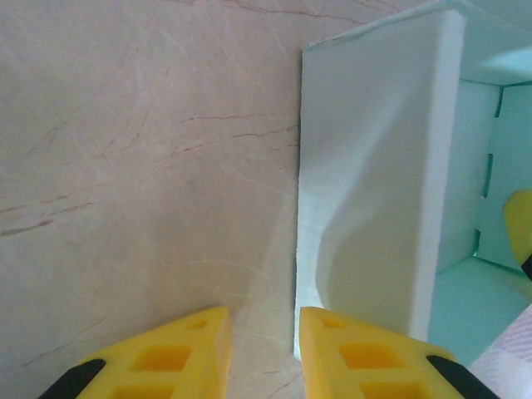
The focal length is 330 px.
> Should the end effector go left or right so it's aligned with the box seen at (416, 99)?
right
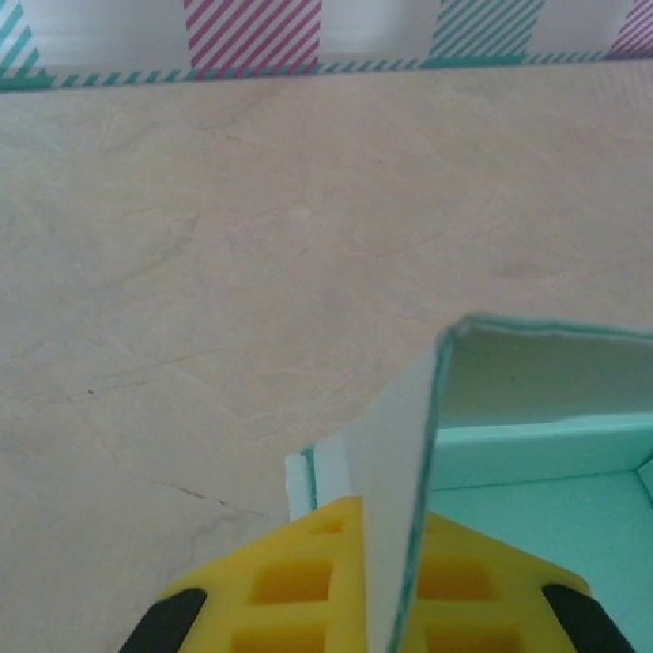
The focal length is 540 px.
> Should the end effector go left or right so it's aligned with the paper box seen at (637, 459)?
right
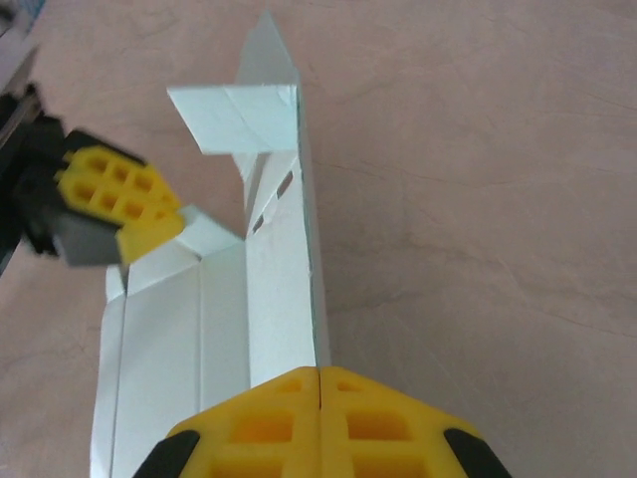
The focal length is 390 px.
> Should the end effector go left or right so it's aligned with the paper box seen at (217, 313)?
left
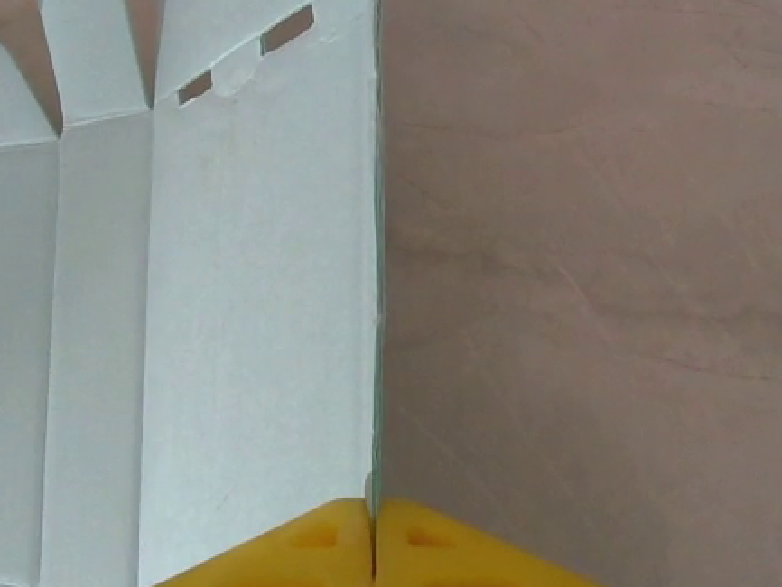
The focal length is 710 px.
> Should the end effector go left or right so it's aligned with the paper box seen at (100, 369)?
left
